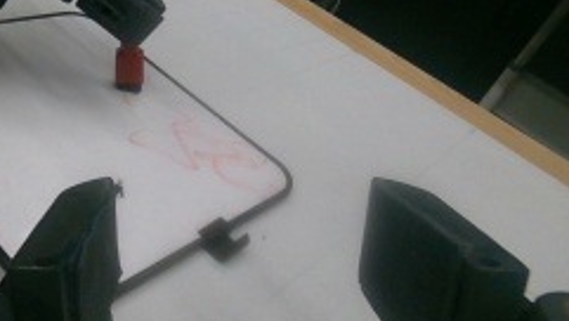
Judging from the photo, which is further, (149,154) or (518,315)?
(149,154)

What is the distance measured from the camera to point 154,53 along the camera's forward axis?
35.1cm

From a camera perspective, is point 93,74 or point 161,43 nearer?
point 93,74

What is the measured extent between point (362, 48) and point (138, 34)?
322 mm

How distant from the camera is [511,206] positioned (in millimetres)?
365

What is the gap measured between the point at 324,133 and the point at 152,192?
0.474ft

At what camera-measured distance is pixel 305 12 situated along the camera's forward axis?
56.5cm

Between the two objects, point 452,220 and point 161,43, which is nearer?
point 452,220

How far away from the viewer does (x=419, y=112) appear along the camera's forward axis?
426 millimetres

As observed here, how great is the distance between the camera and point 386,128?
38.6 centimetres

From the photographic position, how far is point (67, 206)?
0.084m

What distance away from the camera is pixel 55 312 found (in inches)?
2.63

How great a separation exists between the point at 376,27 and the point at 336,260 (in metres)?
1.875

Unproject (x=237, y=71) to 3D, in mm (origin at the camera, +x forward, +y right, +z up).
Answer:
(372, -35, 63)

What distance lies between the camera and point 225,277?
22.2 cm

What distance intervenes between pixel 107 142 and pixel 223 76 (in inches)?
4.93

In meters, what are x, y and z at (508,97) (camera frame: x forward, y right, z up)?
(1.681, 0.658, 0.182)
